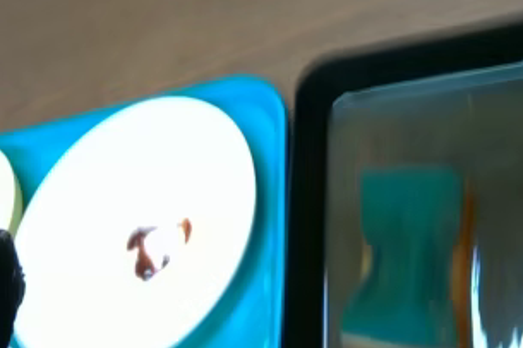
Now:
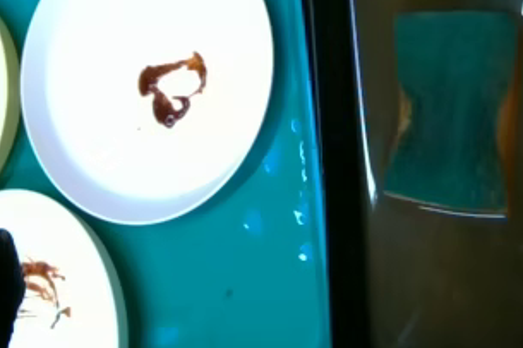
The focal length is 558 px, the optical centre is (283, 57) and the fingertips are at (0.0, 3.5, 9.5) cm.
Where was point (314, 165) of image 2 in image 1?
[277, 309]
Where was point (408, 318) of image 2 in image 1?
out of view
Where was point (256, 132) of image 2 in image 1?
[224, 288]
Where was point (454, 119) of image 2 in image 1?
[408, 260]
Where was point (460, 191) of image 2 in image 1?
[413, 327]
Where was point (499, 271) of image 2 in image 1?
out of view
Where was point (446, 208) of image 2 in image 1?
out of view
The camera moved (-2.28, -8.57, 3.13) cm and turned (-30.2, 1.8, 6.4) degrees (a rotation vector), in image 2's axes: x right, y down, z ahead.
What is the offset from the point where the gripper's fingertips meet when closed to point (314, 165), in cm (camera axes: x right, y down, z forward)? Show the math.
In image 1: (277, 309)
Lens distortion: small
Corrected for the turn = (277, 309) rotated by (30.2, -1.8, -6.4) degrees = (270, 0)
Disparity in y = 0 - 165 = -165 px
Pixels from centre = 0 - 57 = -57 px
Depth = (focal length * move down - pixels from centre * move ahead) / disparity = (558 * (-8.57) - (-57) * 3.13) / (-165) = (-4782.06 - (-178.41)) / (-165) = -4603.65 / (-165) = 27.9 cm
Right of the camera = (x - centre x) * depth / focal length = (314 - 283) * 27.9 / 558 = 1.6 cm
Down from the camera = (y - centre y) * depth / focal length = (165 - 57) * 27.9 / 558 = 5.4 cm
From the fingertips = (right, down, depth) - fingertips = (1.6, 5.4, 27.9) - (0.0, 3.5, 9.5) = (1.6, 1.9, 18.4) cm
If I closed now, would that point be between the fingertips? no
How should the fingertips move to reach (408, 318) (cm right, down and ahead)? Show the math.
In image 1: out of view, so can't triangulate
Depth by eye ~ 27.5 cm
Right of the camera = (x - centre x) * depth / focal length = (408 - 283) * 27.5 / 558 = 6.2 cm
Down from the camera = (y - centre y) * depth / focal length = (318 - 57) * 27.5 / 558 = 12.9 cm
From the fingertips = (right, down, depth) - fingertips = (6.2, 12.9, 27.5) - (0.0, 3.5, 9.5) = (6.2, 9.4, 18.0) cm
If I closed now, would that point be between the fingertips? no
